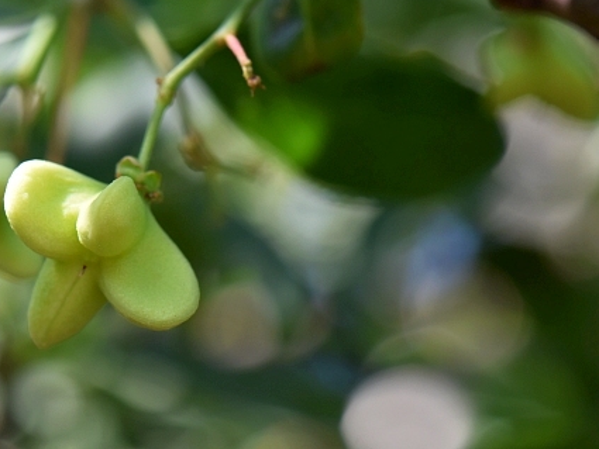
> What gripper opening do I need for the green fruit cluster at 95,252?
1.5cm
